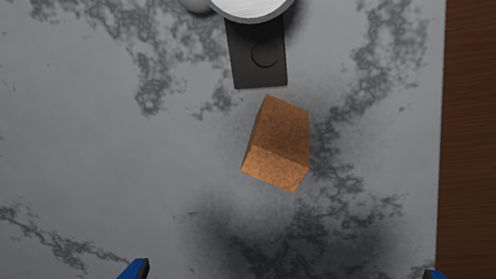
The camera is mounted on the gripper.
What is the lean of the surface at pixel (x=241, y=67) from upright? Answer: 90 deg
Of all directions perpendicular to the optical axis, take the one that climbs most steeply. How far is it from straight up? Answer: 61 deg
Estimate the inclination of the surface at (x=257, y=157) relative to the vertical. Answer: 90 deg
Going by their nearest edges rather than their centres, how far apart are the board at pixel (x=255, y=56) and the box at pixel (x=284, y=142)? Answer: 11 mm
